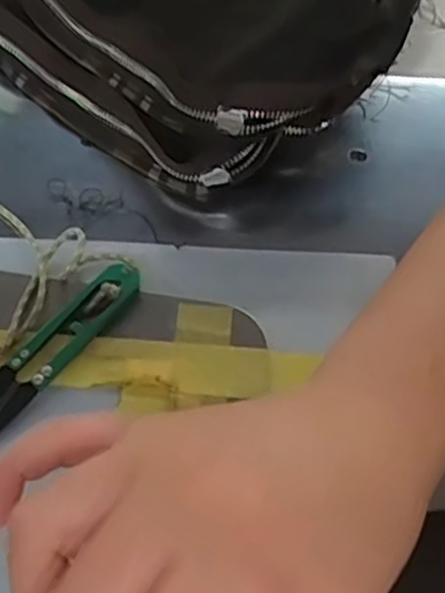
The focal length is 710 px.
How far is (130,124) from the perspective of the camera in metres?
0.373

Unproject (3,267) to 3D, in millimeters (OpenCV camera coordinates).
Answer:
(-105, -14, 335)

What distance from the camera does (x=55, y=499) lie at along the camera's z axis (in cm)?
18.4

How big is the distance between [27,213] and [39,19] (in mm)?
132

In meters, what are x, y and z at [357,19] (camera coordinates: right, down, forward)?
(0.068, -0.138, 0.350)

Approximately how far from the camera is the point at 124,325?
320mm

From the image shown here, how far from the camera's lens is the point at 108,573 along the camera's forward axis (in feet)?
0.569

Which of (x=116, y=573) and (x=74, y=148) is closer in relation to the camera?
(x=116, y=573)

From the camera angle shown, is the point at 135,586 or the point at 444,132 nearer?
the point at 135,586

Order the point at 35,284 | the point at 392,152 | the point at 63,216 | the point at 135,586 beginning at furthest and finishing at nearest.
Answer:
the point at 392,152
the point at 63,216
the point at 35,284
the point at 135,586

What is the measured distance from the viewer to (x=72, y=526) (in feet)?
0.588

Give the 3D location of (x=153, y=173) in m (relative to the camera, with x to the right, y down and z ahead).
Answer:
(-0.037, -0.066, 0.374)

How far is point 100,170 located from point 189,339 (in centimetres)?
11.8

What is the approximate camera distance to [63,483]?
18.7 cm

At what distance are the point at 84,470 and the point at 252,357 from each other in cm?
13.2

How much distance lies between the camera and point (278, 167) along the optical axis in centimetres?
40.5

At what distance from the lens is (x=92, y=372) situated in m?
0.305

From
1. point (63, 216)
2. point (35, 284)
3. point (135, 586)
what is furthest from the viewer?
point (63, 216)

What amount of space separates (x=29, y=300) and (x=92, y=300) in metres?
0.029

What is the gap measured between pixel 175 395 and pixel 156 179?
13.0 centimetres

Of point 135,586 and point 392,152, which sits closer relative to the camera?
point 135,586

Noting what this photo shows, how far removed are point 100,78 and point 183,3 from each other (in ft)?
0.215

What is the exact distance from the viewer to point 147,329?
0.319 m
